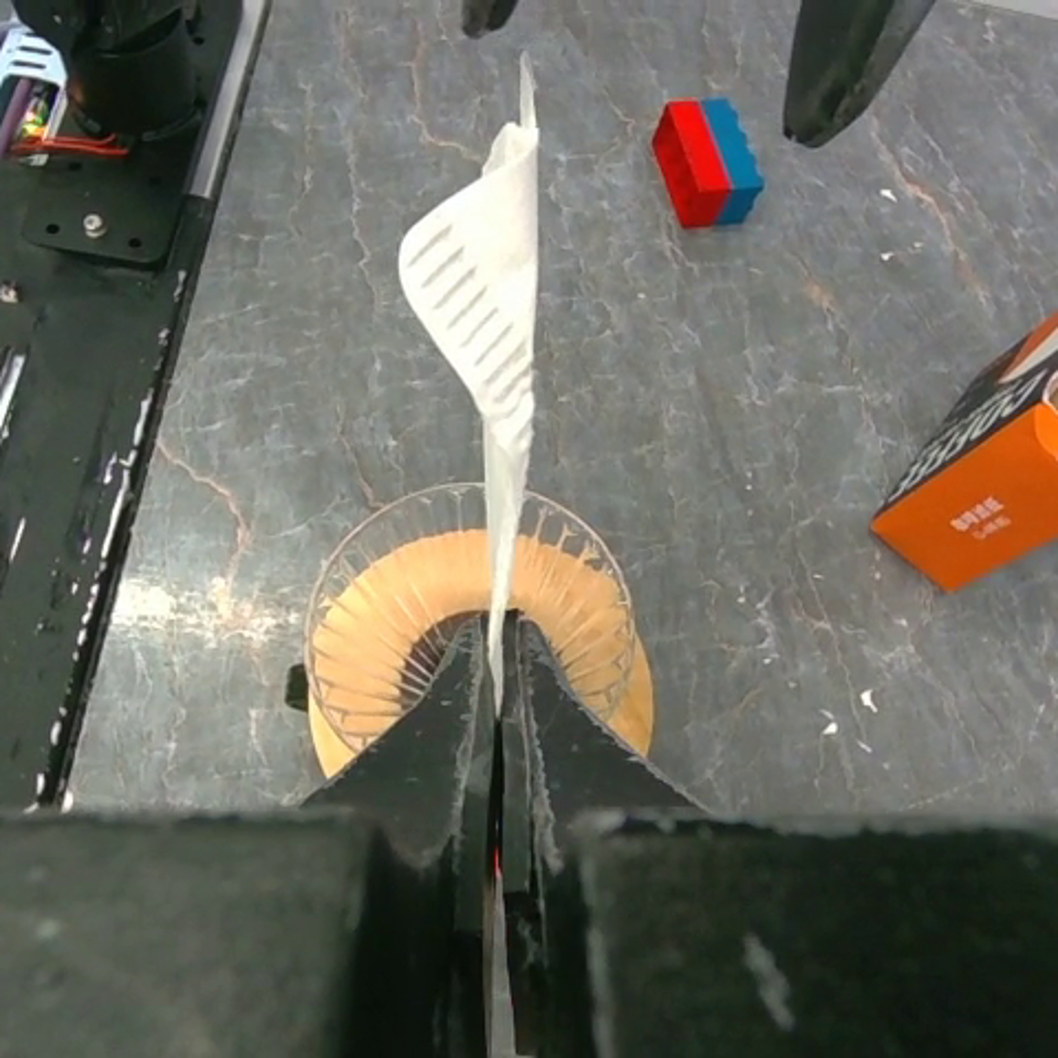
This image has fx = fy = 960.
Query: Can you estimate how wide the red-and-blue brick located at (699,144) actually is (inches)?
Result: 1.9 inches wide.
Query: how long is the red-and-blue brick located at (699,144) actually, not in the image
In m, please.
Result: around 0.073 metres
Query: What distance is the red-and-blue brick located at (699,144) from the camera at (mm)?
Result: Depth: 523 millimetres.
